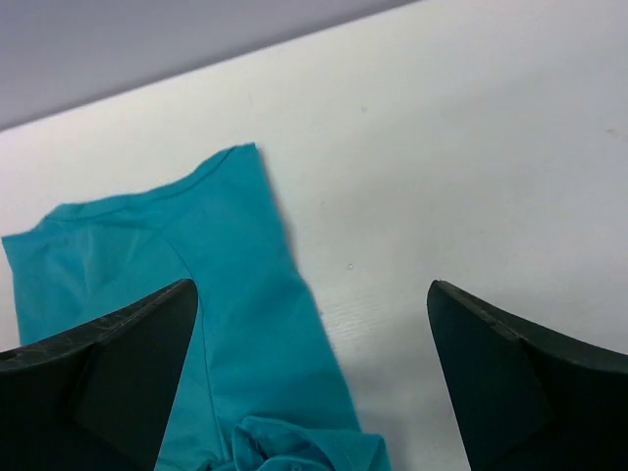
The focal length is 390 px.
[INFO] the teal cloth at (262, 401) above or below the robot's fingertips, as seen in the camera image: below
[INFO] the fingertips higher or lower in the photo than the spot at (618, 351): higher
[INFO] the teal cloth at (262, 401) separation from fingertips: 14.4 cm
